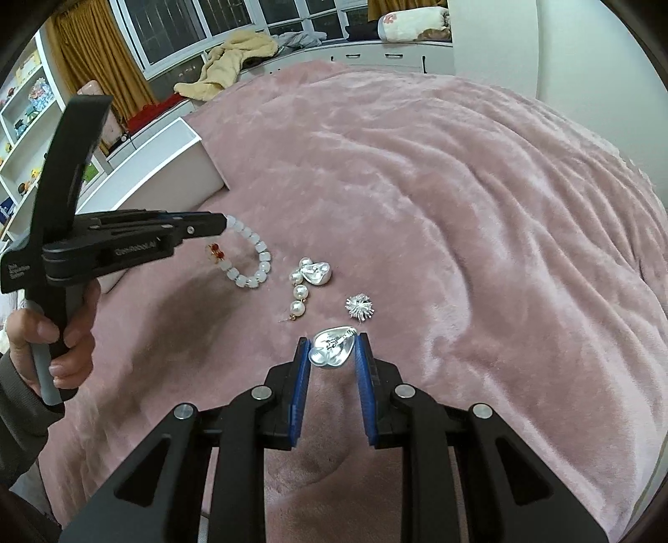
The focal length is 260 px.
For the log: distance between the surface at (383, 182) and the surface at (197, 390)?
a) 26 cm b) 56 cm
a) 26 cm

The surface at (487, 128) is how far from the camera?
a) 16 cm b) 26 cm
b) 26 cm

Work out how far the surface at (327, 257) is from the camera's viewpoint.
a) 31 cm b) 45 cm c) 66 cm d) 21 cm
d) 21 cm

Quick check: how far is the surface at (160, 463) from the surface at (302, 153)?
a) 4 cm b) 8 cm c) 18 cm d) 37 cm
d) 37 cm

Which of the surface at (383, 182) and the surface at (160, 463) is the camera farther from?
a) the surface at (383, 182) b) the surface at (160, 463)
a) the surface at (383, 182)

